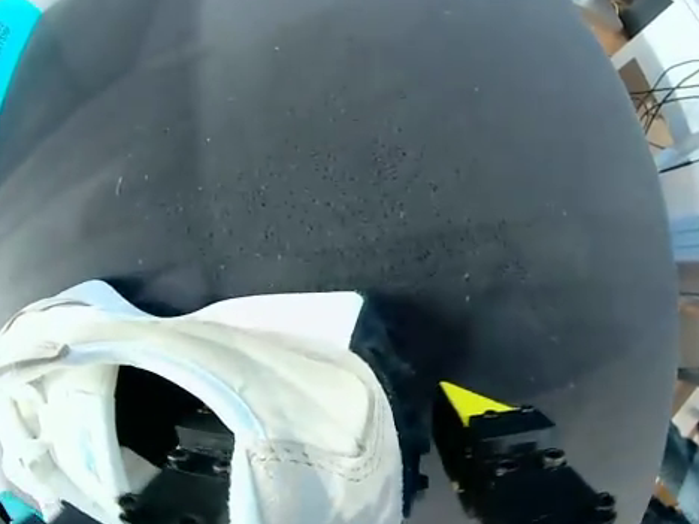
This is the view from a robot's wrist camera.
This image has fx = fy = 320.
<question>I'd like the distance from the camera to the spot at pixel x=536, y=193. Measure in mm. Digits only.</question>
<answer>145</answer>
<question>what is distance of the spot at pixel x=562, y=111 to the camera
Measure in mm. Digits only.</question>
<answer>145</answer>
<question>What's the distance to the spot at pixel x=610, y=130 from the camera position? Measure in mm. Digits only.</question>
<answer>143</answer>
